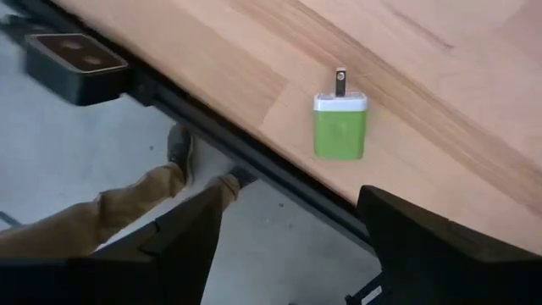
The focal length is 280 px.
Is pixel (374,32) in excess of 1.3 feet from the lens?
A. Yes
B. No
B
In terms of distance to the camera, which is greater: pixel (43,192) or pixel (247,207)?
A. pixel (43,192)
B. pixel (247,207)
A
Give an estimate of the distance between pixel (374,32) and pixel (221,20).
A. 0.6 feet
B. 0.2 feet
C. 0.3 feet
C
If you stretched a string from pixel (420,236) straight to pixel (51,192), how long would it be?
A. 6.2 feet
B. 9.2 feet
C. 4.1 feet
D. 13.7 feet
A
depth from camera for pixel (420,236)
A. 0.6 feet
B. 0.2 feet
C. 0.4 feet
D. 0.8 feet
B
